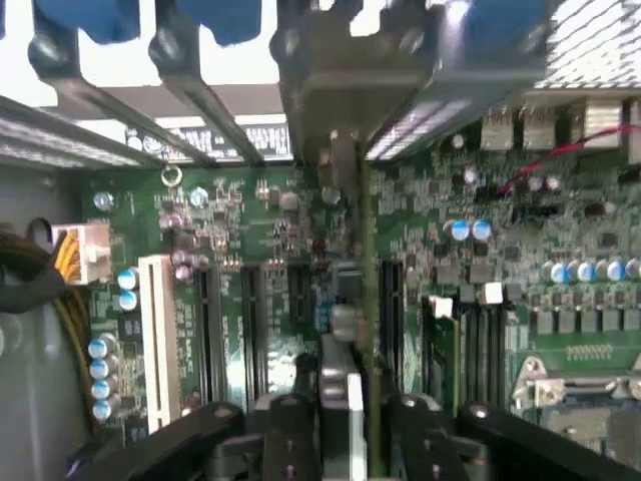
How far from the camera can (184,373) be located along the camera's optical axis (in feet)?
0.580

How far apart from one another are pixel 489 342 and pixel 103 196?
185 millimetres

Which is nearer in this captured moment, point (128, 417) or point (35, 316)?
point (35, 316)

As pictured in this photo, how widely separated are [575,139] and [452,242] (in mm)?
63

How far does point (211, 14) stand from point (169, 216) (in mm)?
124

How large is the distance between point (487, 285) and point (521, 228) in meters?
0.037

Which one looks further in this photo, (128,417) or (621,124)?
(128,417)

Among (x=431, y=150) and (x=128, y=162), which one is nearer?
(x=128, y=162)

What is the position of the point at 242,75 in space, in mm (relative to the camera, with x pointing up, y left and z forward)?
(31, 14, 71)

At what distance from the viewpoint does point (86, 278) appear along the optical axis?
152 millimetres

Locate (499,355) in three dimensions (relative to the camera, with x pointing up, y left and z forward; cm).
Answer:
(-5.0, -8.2, 17.8)

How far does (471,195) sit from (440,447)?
4.86 inches

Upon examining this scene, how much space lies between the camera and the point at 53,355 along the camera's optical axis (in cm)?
16.1

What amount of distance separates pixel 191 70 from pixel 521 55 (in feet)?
0.186

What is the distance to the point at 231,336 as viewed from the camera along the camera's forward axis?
17.8cm

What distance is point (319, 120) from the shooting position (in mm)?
100

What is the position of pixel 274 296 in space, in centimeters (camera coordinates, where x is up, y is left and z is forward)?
(-2.3, 2.0, 17.7)

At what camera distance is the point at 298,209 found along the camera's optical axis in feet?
0.577

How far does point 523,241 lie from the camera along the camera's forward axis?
180mm

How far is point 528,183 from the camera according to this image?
167mm

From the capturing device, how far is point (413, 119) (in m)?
0.097
